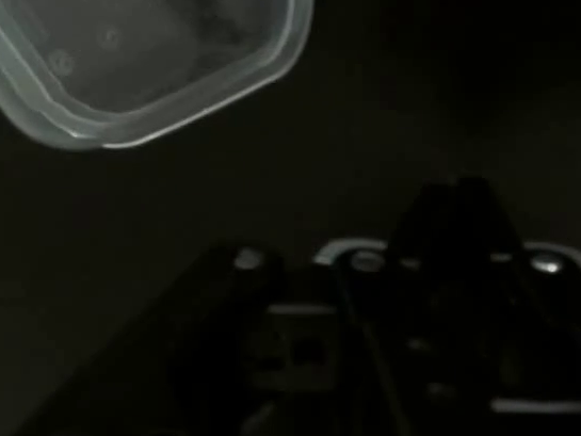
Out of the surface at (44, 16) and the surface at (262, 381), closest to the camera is the surface at (262, 381).
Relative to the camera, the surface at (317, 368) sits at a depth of 12.2 centimetres.
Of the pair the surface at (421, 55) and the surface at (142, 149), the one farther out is the surface at (142, 149).
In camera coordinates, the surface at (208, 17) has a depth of 18.1 centimetres.
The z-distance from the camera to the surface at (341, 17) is 18.4 centimetres.
